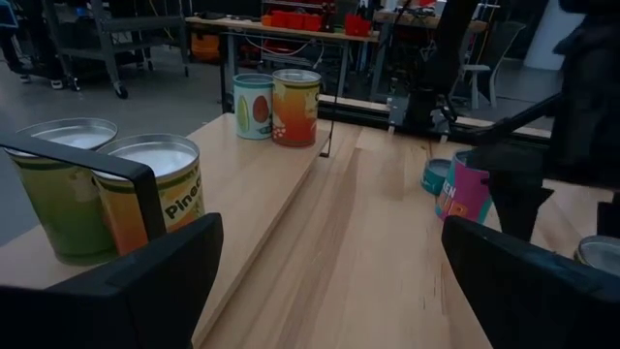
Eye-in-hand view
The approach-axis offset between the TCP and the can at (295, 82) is 0.335 m.
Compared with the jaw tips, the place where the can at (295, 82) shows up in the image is higher.
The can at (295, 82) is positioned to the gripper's left.
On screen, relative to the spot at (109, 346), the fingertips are higher.
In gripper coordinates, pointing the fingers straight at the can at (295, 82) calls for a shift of 0.033 m to the left and 0.031 m up.
